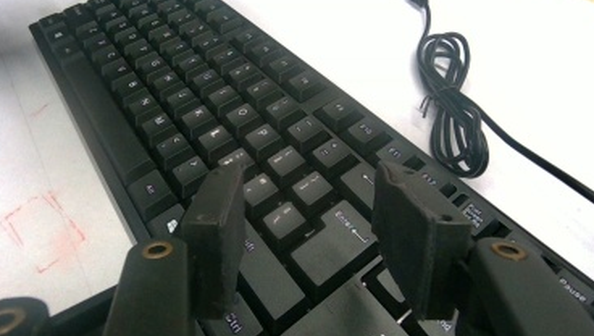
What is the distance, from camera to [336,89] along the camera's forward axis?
0.194 meters

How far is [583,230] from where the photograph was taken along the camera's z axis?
16.5cm

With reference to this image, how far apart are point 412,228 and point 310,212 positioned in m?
0.072

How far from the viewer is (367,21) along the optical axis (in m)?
0.271

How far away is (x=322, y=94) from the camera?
192 millimetres

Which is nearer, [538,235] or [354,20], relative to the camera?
[538,235]

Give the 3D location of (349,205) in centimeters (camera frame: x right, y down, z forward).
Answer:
(2.2, 1.6, 14.7)

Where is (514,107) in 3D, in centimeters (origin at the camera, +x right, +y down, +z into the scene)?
(13.0, -3.6, 21.6)

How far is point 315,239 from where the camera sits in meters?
0.138

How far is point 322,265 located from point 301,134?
0.214ft

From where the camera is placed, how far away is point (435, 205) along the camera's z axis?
3.05 inches

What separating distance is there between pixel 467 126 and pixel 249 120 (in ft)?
0.353

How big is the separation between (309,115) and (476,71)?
0.130m

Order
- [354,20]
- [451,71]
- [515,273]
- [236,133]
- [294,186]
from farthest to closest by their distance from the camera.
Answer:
[354,20] → [451,71] → [236,133] → [294,186] → [515,273]

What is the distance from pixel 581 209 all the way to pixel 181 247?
18.8cm

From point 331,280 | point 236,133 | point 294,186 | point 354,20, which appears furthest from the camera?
point 354,20

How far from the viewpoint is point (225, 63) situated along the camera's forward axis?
206 mm

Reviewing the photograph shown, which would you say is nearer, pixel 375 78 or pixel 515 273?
pixel 515 273

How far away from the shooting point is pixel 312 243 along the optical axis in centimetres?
13.7

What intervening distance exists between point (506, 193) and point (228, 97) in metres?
0.149

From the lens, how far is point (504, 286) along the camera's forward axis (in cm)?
5.9

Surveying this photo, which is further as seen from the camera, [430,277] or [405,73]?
[405,73]

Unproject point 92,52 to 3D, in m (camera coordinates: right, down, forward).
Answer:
(-0.133, -0.075, 0.221)
